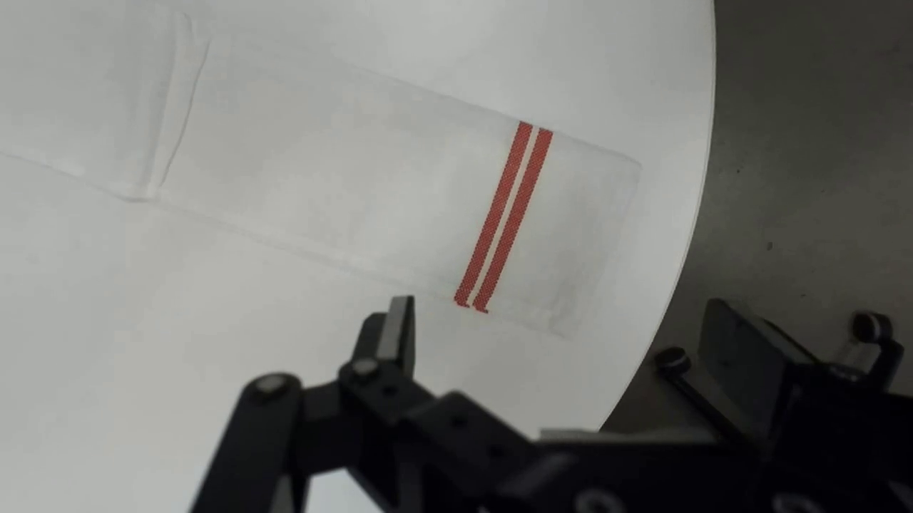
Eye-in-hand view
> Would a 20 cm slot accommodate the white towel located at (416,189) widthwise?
Yes
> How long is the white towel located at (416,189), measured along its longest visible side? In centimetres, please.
32.4 cm
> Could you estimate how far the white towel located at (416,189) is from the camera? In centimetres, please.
38.0 cm
